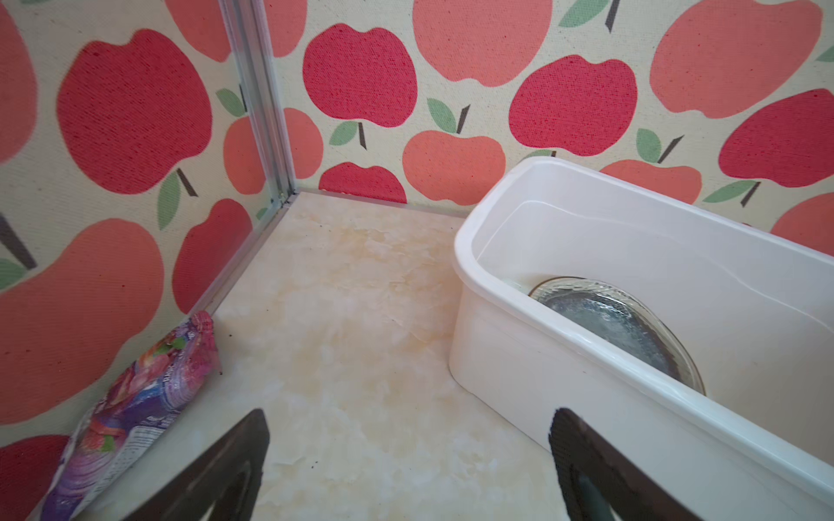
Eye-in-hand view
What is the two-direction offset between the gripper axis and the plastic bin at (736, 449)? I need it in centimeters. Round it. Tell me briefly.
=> 16 cm right and 6 cm down.
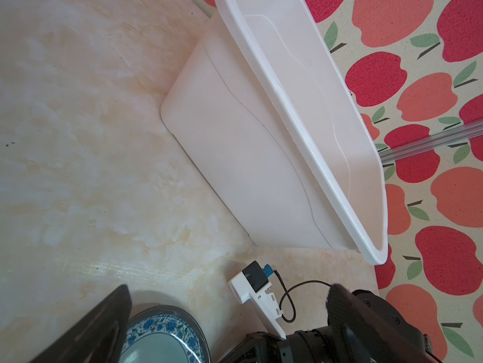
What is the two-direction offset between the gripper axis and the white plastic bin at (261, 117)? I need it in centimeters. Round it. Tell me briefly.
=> 3 cm right and 5 cm up.
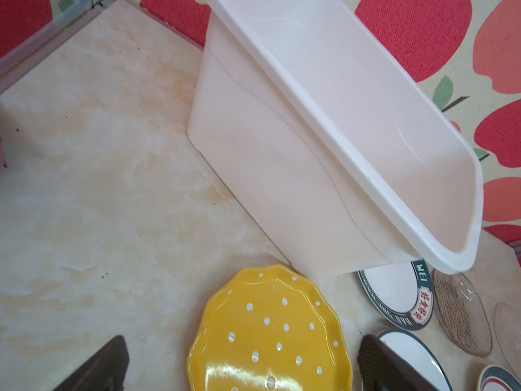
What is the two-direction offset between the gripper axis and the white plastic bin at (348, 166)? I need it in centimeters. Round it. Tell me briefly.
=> 8 cm right and 3 cm up.
